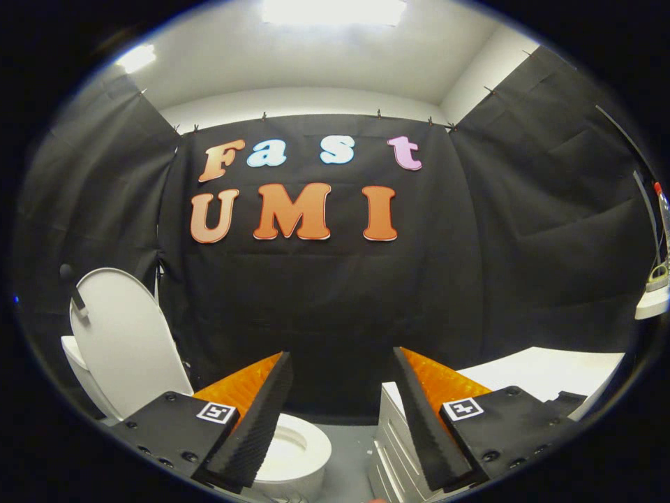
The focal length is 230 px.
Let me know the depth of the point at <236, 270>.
109.4 centimeters

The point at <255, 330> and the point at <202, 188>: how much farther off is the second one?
17.4 centimeters

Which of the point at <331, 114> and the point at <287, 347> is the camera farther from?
the point at <331, 114>

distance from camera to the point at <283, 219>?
111.6 centimeters

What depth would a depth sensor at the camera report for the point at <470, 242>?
103.0 centimeters

